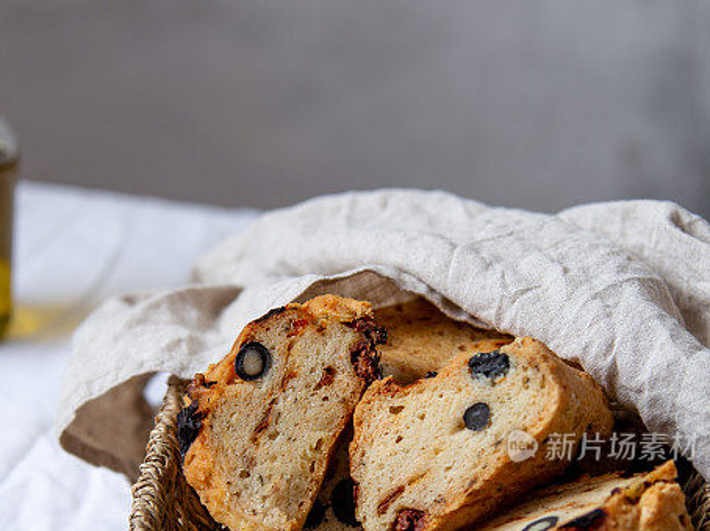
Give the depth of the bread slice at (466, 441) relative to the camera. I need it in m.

Approximately 0.942 metres.

